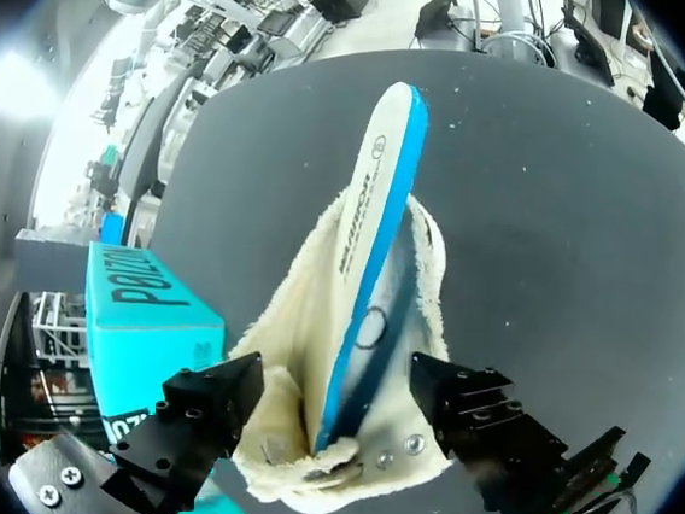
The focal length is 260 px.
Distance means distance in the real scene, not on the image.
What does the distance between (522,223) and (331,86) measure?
23.9 cm

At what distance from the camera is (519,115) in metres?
0.139

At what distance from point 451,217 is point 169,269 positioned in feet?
1.442

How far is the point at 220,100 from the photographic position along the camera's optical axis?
15.95 inches

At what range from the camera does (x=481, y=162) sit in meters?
0.153

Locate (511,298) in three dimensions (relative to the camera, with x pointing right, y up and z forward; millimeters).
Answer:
(106, -25, 133)

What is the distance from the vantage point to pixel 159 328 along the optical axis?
19.2 centimetres

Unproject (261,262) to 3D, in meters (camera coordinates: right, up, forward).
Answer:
(-0.082, -0.005, 0.248)

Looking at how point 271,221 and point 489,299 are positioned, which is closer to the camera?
point 489,299

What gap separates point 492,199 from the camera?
147mm

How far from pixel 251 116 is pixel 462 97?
11.25 inches

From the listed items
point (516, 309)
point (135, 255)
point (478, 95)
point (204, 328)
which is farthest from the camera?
point (135, 255)

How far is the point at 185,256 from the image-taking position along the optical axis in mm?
347

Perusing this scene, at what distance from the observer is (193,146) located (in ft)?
1.376

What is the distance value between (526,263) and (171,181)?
0.610m

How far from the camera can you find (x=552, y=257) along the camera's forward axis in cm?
12.1

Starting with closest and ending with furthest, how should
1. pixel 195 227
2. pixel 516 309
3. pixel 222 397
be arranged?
pixel 222 397 → pixel 516 309 → pixel 195 227

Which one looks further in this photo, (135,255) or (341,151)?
(135,255)

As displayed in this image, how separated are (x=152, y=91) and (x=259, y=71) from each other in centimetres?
313.5

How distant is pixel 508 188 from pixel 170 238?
0.498m

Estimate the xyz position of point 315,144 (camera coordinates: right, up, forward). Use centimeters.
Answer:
(-2.6, 11.2, 23.5)

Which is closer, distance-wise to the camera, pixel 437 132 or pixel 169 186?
pixel 437 132

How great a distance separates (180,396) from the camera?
0.196 ft
